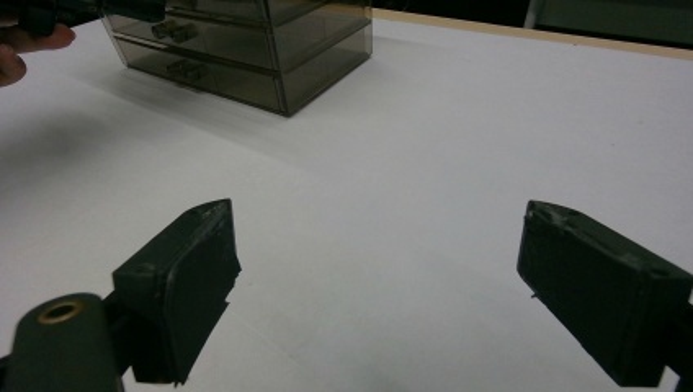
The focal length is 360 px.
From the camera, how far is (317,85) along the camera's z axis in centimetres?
29.7

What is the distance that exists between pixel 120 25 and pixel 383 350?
37.9 cm

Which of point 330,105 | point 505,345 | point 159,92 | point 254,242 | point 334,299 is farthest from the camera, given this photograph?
point 159,92

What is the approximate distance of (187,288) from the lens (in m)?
0.067

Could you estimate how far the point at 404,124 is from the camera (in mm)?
263

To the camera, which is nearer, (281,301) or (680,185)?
(281,301)

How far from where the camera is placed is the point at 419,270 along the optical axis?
0.172 m

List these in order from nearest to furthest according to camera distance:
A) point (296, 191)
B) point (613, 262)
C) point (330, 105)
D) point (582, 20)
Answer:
point (613, 262) → point (296, 191) → point (330, 105) → point (582, 20)

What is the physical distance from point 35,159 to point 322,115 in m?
0.220

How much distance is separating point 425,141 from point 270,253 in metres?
0.132

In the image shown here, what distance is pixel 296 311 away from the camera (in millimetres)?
161

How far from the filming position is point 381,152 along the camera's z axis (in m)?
0.241

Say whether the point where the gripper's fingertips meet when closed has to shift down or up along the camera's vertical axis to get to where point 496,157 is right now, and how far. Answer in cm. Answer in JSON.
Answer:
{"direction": "up", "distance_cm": 3.1}

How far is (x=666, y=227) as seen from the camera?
180 millimetres

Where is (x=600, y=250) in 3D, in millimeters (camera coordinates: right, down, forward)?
(51, 11, 70)

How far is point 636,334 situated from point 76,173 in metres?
0.308

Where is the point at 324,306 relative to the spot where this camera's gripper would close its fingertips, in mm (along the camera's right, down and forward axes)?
(-19, 44, 50)

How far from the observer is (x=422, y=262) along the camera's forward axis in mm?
176

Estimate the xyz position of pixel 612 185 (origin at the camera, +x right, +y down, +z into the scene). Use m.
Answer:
(0.154, -0.006, 0.204)

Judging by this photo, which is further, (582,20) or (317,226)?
(582,20)

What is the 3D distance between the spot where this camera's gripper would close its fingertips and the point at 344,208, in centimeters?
9.4

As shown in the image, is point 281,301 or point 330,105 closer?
point 281,301

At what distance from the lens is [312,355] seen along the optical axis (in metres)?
0.146

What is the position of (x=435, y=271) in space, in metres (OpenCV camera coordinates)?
(0.043, 0.037, 0.171)

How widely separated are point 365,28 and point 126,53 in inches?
9.70

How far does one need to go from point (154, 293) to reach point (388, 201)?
158 millimetres

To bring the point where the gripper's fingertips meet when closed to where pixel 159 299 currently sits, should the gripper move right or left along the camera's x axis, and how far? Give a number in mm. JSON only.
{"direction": "left", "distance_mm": 41}
